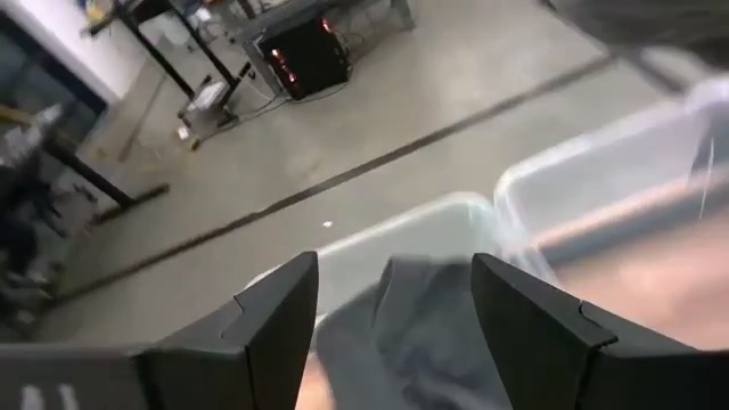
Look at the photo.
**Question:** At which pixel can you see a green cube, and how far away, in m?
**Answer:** The camera can't see the green cube from here.

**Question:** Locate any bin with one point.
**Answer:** column 456, row 211

